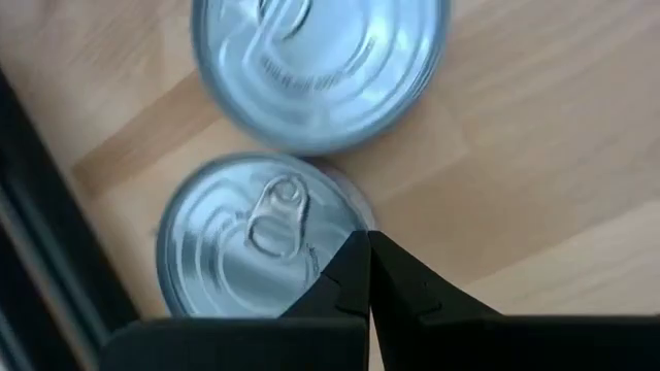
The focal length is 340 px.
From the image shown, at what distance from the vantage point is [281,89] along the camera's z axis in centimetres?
11.8

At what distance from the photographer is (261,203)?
124 mm

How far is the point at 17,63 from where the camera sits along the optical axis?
0.579ft

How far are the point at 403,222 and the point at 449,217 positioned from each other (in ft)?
0.061

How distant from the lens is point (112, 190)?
0.175 meters

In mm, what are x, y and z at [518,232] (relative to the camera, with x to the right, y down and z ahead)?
(74, 17, 133)

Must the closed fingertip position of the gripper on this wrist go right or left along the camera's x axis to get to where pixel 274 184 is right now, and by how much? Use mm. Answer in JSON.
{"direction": "left", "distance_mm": 31}

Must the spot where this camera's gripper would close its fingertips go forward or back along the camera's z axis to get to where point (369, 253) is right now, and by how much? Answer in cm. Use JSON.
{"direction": "back", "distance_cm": 2.4}

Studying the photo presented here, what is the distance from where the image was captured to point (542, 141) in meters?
0.126

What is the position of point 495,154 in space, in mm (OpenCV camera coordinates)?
(64, -14, 130)

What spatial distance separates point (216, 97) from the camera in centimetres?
12.3

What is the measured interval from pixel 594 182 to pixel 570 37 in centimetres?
5.4

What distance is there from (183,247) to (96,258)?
3.19 inches

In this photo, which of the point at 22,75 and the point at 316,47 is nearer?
the point at 316,47

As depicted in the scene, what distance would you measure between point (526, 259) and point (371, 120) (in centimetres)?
8.5

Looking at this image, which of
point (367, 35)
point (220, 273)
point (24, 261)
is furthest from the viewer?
point (24, 261)

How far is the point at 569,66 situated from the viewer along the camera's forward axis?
12.0cm

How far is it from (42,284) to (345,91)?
18.8 cm

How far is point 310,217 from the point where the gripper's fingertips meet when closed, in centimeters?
2.4

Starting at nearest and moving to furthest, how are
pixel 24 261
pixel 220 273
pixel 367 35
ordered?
1. pixel 367 35
2. pixel 220 273
3. pixel 24 261

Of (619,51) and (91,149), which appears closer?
(619,51)

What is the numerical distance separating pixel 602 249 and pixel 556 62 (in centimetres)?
7.3

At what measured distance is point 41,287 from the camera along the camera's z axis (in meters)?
0.174

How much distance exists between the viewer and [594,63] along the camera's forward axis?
0.118 metres

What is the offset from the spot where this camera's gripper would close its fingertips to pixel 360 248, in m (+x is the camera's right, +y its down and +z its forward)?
(-0.003, -0.003, -0.021)

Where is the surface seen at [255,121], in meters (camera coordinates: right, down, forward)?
(-0.028, -0.025, 0.122)

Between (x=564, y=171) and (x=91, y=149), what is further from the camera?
(x=91, y=149)
